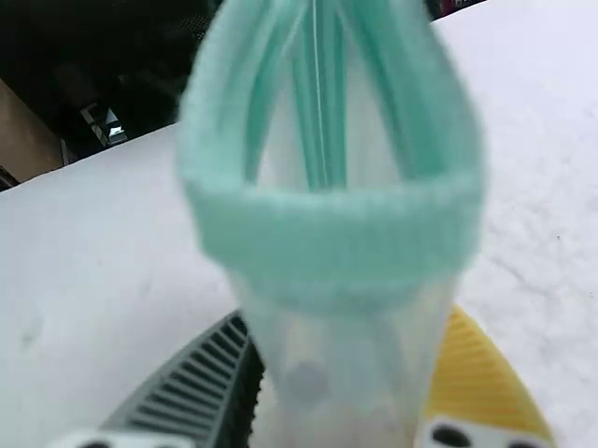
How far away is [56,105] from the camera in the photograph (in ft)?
4.21

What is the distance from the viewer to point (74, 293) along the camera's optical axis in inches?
12.61

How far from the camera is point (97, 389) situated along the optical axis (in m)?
0.26

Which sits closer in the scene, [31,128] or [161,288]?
[161,288]

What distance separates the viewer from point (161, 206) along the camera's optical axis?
1.207 ft

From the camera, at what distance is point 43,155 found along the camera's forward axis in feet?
3.67

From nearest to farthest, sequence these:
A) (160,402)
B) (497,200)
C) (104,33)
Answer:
(160,402)
(497,200)
(104,33)

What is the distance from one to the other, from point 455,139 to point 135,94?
0.45 meters

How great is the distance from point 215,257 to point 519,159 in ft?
0.79

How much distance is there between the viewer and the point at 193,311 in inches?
11.31

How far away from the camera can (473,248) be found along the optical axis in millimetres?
261

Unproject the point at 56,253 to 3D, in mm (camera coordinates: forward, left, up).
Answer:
(354, 202, -24)

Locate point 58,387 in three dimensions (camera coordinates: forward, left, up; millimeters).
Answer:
(269, 153, -104)

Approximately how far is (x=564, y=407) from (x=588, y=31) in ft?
1.28

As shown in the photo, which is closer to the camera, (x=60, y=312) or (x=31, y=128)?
(x=60, y=312)

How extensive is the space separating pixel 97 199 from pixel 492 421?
0.39 meters

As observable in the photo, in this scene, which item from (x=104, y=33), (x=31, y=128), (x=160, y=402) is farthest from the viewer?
(x=31, y=128)

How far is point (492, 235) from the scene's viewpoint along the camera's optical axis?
0.28m

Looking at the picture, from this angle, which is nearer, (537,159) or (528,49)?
(537,159)

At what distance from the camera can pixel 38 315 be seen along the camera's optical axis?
1.025 feet

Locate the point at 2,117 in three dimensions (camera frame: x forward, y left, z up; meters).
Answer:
(1.010, 0.709, 0.256)

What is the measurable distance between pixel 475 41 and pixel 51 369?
48.0 centimetres

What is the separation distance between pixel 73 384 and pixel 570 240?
326 millimetres
